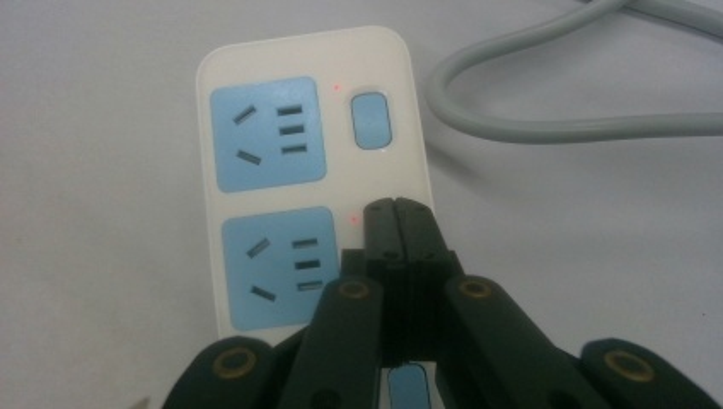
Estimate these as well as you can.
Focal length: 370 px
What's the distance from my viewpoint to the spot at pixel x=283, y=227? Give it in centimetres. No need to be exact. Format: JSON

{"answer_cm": 11}

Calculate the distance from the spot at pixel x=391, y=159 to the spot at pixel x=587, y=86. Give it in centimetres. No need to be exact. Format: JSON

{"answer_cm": 9}

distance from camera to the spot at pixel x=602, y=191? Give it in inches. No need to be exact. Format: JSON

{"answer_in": 6}

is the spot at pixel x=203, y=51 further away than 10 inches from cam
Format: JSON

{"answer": false}

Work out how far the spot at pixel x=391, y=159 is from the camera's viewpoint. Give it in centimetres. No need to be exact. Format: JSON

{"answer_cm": 12}

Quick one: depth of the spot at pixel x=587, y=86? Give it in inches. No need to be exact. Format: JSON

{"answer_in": 6}

